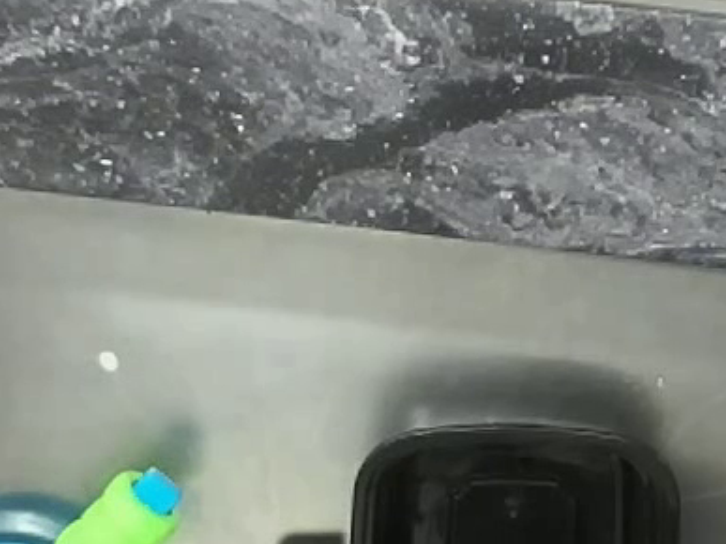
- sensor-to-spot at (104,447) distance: 68.3 cm
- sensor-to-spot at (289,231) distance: 64.6 cm
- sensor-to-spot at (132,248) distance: 65.6 cm
